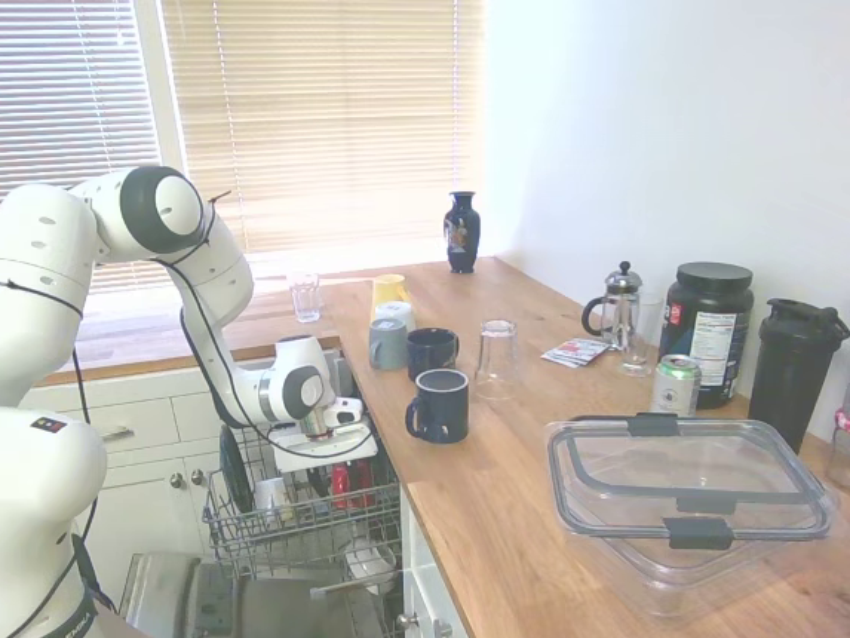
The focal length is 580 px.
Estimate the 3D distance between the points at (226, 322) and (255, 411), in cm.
18.1
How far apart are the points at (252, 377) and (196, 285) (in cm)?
21.6
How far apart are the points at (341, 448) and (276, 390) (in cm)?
21.2
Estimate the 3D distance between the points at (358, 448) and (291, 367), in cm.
22.6
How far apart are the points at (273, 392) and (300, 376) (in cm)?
5.1
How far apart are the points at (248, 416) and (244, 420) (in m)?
0.01
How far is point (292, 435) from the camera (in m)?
1.09
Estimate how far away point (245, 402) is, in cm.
96.2
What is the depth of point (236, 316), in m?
0.84
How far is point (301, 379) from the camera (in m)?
0.95
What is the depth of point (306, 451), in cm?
110.3
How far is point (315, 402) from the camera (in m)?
0.97
